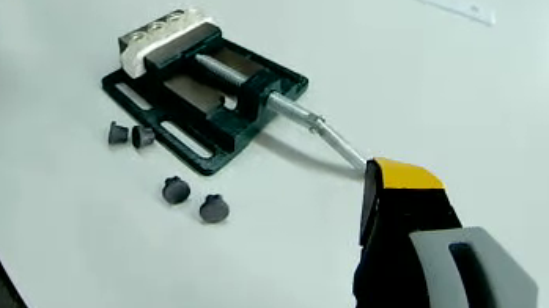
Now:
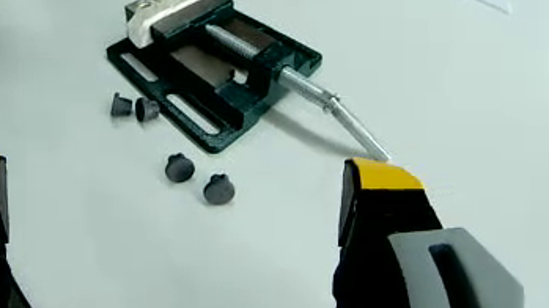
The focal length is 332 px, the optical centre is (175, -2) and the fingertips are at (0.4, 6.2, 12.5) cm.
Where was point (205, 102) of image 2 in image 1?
[197, 128]
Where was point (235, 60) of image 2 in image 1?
[225, 87]
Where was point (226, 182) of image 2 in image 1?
[220, 202]
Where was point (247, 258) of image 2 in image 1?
[243, 271]
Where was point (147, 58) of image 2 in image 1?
[140, 88]
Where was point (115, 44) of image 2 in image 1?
[110, 75]
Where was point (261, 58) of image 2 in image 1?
[250, 85]
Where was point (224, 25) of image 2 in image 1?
[214, 55]
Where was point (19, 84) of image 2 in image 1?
[17, 113]
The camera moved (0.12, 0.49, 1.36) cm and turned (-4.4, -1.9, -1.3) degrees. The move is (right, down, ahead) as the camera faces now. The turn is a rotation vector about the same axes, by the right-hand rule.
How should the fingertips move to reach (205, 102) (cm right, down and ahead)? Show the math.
Same point in image 1: (197, 128)
Lens distortion: small
Without the rotation = (197, 128) rotated by (4.4, 1.9, 1.3) degrees = (205, 100)
Parallax in y = 100 − 102 = -2 px, too small to triangulate
Estimated depth ≈ 23.7 cm
Right of the camera ≈ 2.2 cm
Down from the camera ≈ 7.7 cm
From the fingertips = (right, down, depth) − fingertips = (2.2, 7.7, 23.7) − (0.4, 6.2, 12.5) = (1.8, 1.5, 11.2) cm
Between the fingers? no
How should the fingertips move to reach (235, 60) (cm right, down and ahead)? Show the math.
Same point in image 1: (225, 87)
Lens distortion: small
Without the rotation = (225, 87) rotated by (4.4, 1.9, 1.3) degrees = (234, 62)
Parallax in y = 62 − 60 = 2 px, too small to triangulate
Estimated depth ≈ 25.0 cm
Right of the camera ≈ 4.6 cm
Down from the camera ≈ 4.8 cm
From the fingertips = (right, down, depth) − fingertips = (4.6, 4.8, 25.0) − (0.4, 6.2, 12.5) = (4.2, -1.4, 12.5) cm
Between the fingers? no
